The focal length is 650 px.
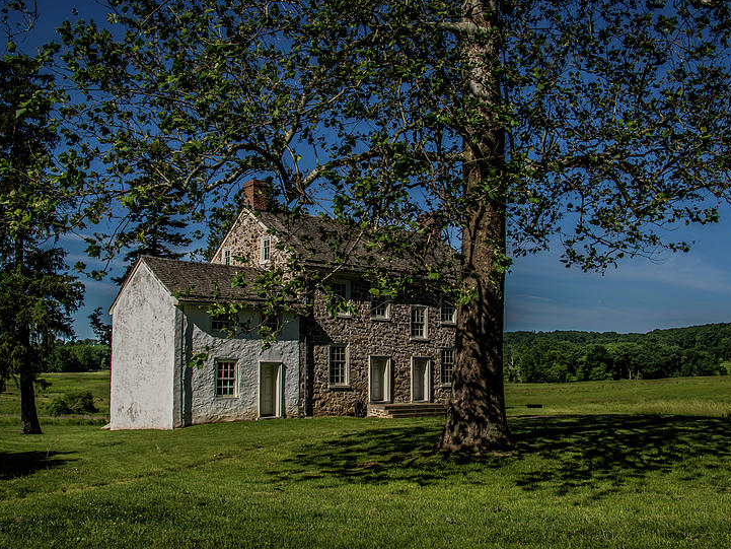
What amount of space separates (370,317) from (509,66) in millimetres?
19823

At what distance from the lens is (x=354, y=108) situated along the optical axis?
34.9 ft

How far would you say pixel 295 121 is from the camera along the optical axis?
403 inches

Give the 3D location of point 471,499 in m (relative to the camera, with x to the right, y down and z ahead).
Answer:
(1.55, 3.28, 9.37)

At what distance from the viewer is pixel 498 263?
9.28 meters

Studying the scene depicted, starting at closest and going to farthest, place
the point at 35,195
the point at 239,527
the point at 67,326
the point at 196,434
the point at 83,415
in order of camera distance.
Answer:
the point at 239,527 → the point at 35,195 → the point at 196,434 → the point at 67,326 → the point at 83,415

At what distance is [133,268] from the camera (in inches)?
1091

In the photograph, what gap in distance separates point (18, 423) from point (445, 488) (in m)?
29.9

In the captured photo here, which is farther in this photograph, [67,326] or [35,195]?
[67,326]

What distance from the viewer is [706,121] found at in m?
11.6

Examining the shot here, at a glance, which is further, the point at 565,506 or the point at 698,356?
the point at 698,356

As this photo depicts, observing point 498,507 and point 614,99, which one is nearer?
point 498,507

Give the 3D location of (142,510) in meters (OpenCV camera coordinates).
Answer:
(-3.10, 3.28, 8.86)

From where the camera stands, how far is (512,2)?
11.8 metres

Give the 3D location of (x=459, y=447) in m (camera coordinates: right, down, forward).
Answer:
(1.85, 3.39, 12.65)

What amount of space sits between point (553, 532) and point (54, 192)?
26.8ft

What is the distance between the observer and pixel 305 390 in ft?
90.0

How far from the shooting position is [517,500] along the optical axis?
929cm

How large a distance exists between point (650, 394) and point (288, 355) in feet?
94.9

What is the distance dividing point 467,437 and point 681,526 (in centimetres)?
516

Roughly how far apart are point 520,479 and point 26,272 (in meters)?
22.3

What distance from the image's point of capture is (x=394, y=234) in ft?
33.4

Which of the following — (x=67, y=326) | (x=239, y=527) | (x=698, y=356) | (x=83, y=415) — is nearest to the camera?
(x=239, y=527)
